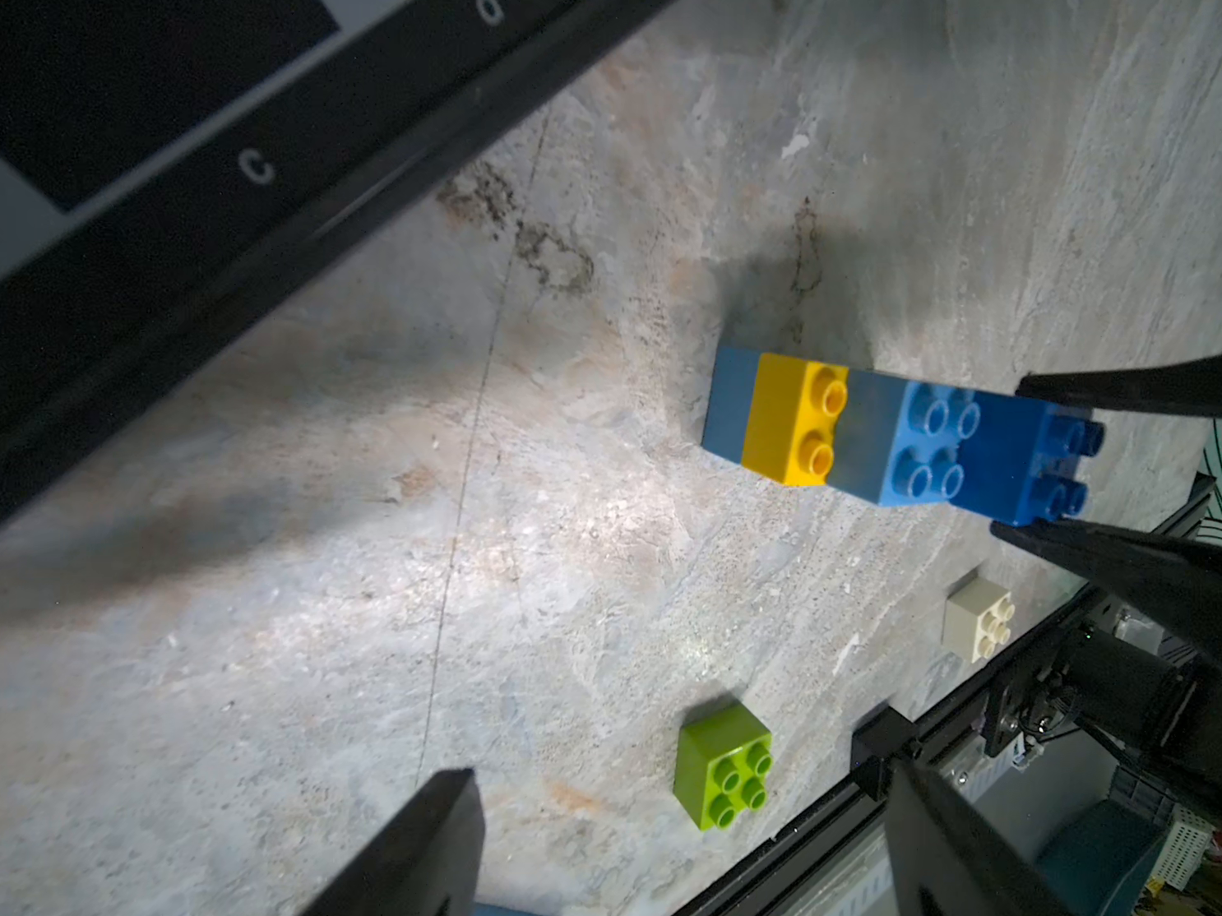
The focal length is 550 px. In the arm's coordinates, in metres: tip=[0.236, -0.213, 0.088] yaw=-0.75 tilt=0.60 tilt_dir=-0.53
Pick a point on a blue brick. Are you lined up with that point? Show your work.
Blue brick: pixel (902, 427)
Where the gripper would land if lowered vertically: (525, 585)
Gap right in the image ≈ 0.086 m
Gap up in the image ≈ 0.043 m
Image right, in the arm's axes = (cos(yaw), sin(yaw)) = (cos(-0.75), sin(-0.75)) = (0.732, -0.682)
Image up, in the arm's axes = (-sin(yaw), cos(yaw)) = (0.682, 0.732)
Move = gap right · image right + gap up · image up = 0.086 · (0.732, -0.682) + 0.043 · (0.682, 0.732) = (0.092, -0.027) m
Target = tip + move = (0.236, -0.213) + (0.092, -0.027) = (0.328, -0.240) m
Distance to move = √(0.092² + (-0.027)²) = 0.096 m
Lined up (within 0.02 m)? 0.096 ≥ 0.02, so no
